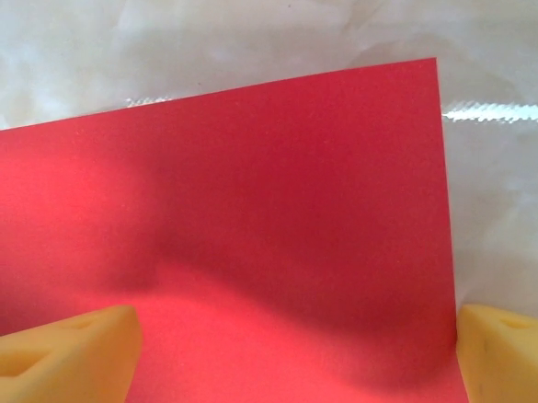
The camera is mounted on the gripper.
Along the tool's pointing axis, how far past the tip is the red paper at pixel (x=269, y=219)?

Roughly 0.4 inches

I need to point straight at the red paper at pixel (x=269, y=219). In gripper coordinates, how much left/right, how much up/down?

0.3 inches to the left, then 1.0 inches up

